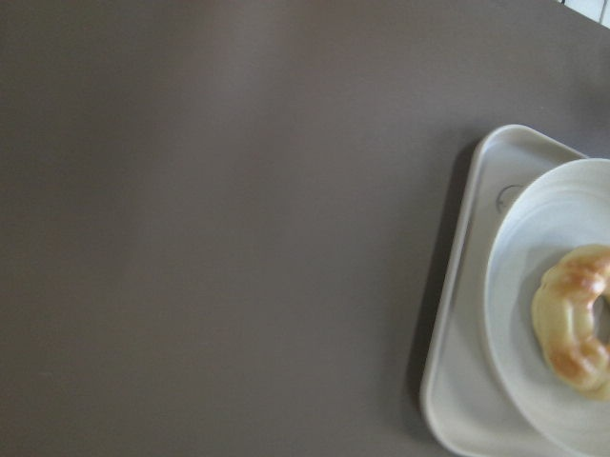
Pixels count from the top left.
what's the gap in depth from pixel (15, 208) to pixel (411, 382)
~6.4 cm
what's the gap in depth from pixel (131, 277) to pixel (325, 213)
~4.2 cm
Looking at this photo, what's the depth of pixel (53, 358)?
~21.9 cm
